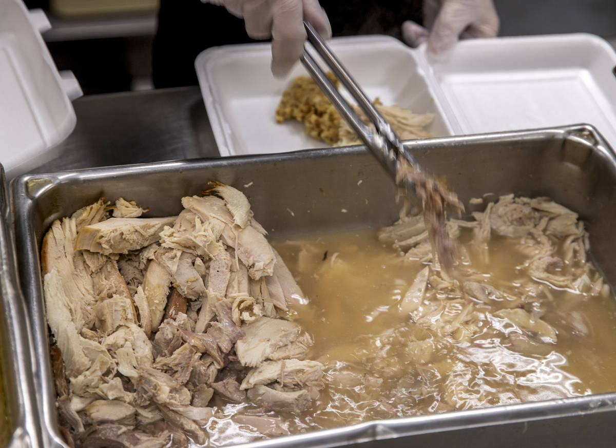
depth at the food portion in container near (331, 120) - 87.8 centimeters
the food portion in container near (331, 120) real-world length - 15.5 centimeters
